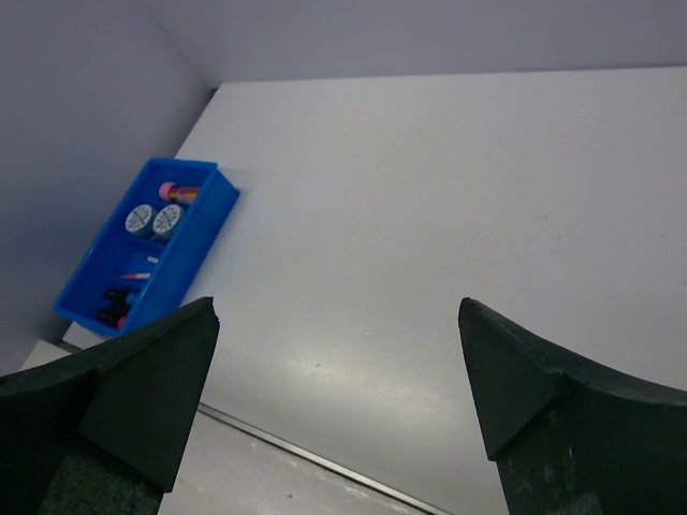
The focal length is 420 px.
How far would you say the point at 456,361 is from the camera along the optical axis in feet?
1.800

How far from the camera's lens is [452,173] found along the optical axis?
68.6 cm

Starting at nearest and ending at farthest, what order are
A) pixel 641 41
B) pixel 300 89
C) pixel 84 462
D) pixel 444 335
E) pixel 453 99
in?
1. pixel 84 462
2. pixel 444 335
3. pixel 641 41
4. pixel 453 99
5. pixel 300 89

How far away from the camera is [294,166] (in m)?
0.823

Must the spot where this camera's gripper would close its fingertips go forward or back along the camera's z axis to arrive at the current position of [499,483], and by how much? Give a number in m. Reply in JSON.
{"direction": "back", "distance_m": 0.042}

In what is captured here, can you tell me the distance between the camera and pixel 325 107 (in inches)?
34.55

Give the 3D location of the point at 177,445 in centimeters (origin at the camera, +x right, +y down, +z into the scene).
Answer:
(-5.0, 5.4, 11.8)

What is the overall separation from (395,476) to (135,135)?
883 millimetres

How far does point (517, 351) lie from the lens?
0.095 metres

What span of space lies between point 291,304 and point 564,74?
596 mm

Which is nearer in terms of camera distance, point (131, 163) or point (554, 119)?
point (554, 119)

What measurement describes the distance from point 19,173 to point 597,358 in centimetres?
97.3

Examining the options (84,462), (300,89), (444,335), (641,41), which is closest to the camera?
(84,462)

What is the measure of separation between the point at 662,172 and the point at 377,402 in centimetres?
49.7

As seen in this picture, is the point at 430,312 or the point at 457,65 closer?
the point at 430,312

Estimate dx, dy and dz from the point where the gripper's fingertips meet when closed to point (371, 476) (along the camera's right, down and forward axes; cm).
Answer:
(2.9, 25.3, 36.3)

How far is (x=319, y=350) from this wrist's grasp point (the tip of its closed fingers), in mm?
486

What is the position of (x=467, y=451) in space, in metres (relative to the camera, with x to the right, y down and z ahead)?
(0.134, 0.230, 0.490)

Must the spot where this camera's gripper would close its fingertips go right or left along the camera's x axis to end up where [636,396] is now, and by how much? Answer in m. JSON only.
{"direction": "right", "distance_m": 0.050}

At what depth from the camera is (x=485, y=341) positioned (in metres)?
0.118

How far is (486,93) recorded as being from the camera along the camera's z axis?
74.3cm

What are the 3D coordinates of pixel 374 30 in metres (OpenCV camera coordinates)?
(0.039, -0.416, 0.777)

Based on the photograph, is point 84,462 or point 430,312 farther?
point 430,312

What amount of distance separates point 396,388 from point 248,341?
254mm

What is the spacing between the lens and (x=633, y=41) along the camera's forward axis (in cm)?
63.4

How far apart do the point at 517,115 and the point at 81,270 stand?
0.821m

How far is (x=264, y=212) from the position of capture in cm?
79.2
